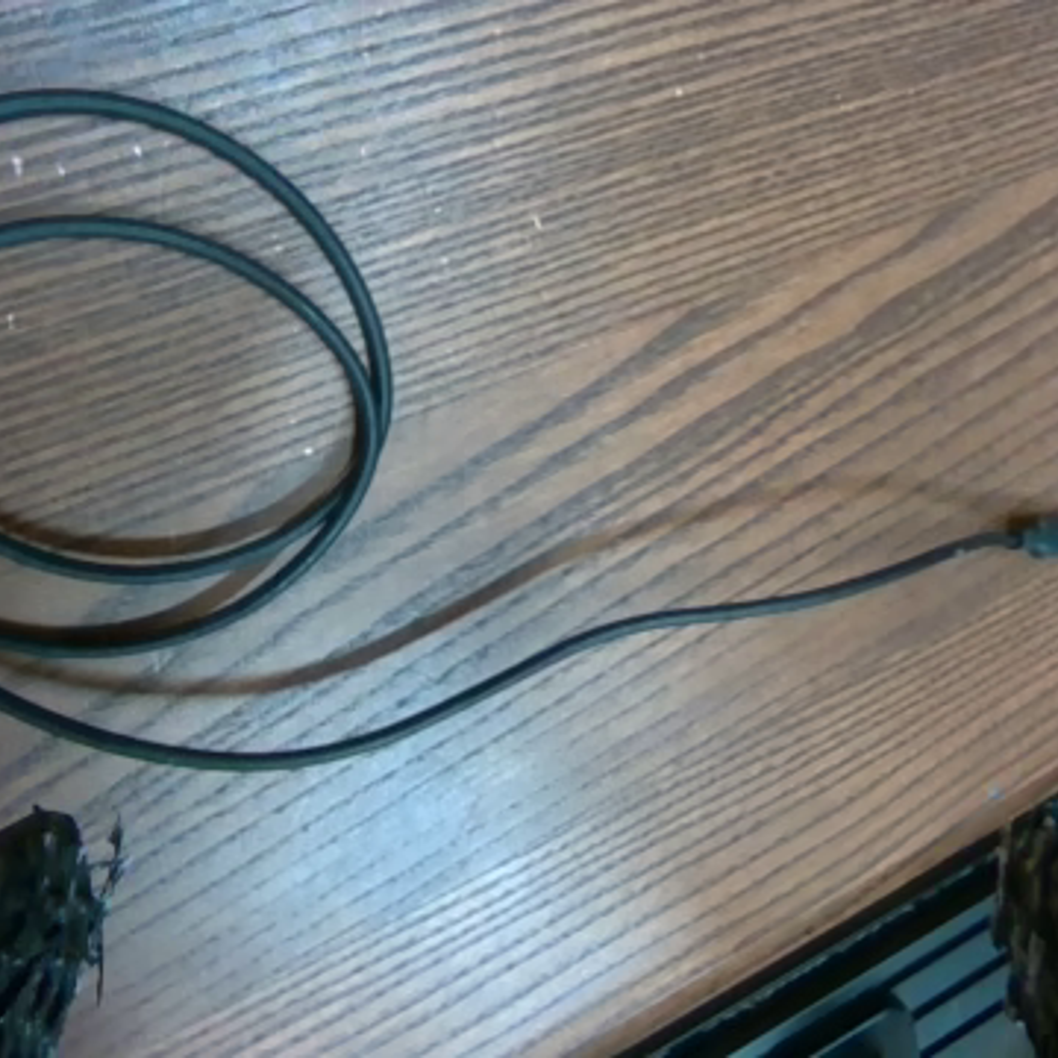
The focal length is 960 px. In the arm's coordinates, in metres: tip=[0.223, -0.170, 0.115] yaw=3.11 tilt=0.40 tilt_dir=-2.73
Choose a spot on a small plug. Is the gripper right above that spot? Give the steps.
Small plug: at (1050, 539)
Spot straight below the gripper: (352, 530)
Gap right in the picture ≈ 0.202 m
Gap up in the picture ≈ -0.021 m
Picture right, in the arm's axes = (cos(yaw), sin(yaw)) = (cos(3.11), sin(3.11)) = (-1.000, 0.032)
Picture up, in the arm's axes = (-sin(yaw), cos(yaw)) = (-0.032, -1.000)
Move = gap right × picture right + gap up × picture up = 0.202 × (-1.000, 0.032) + (-0.021) × (-0.032, -1.000) = (-0.201, 0.027) m
Target = tip + move = (0.223, -0.170) + (-0.201, 0.027) = (0.022, -0.143) m
Length of the move = √((-0.201)² + 0.027²) = 0.203 m
Lined up (within 0.02 m)? 0.203 ≥ 0.02, so no
